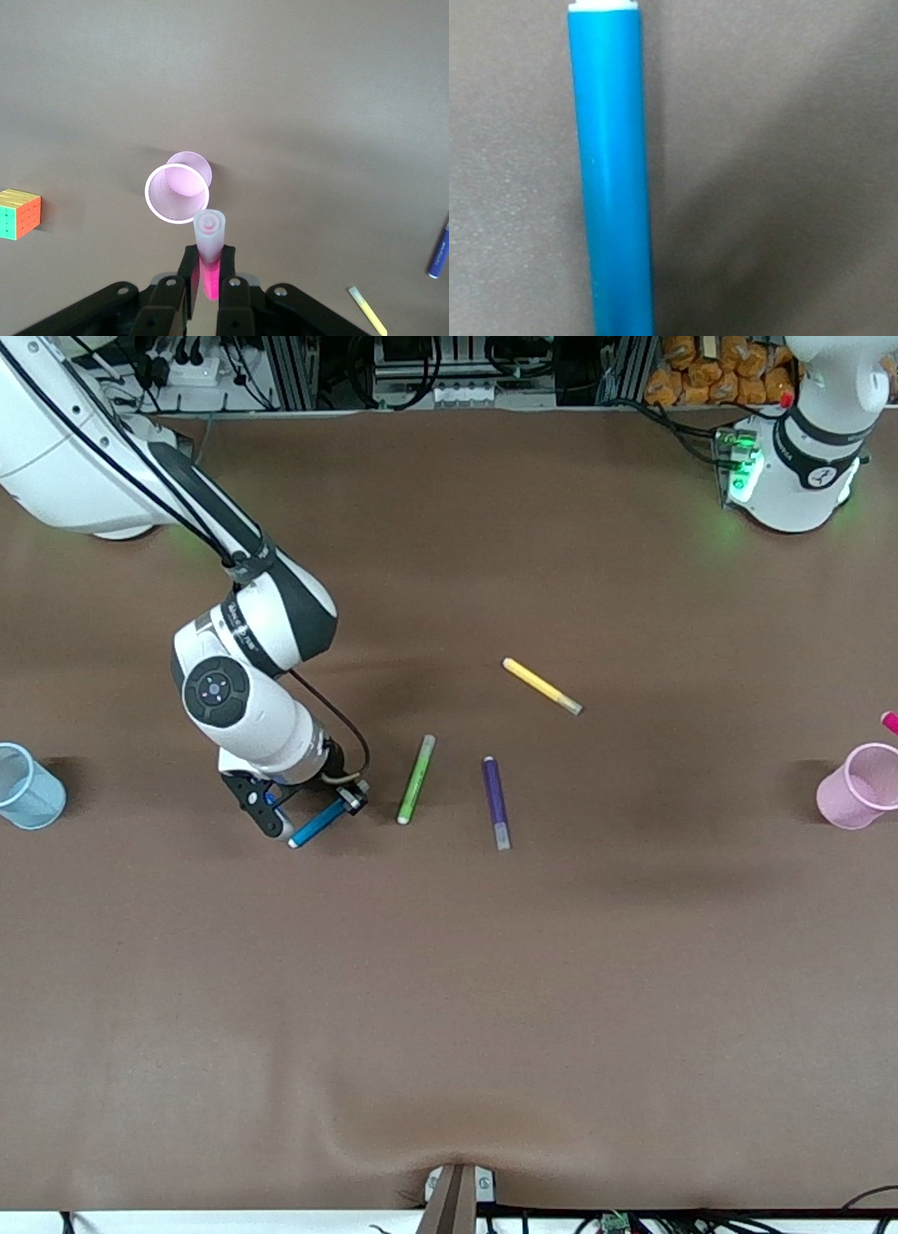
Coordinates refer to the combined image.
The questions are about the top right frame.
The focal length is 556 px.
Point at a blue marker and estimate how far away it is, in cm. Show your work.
Pixel: (614, 213)
Edge pixels: (587, 236), (650, 233)
Apparent size = sqrt((650 - 587)^2 + (236 - 233)^2) = 63 px
Real size ≈ 1.4 cm
Depth = focal length * real size / apparent size = 556 * 1.4 / 63 = 12.4 cm
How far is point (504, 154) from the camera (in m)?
0.139
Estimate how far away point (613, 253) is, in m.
0.125
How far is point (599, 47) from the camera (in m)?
0.109
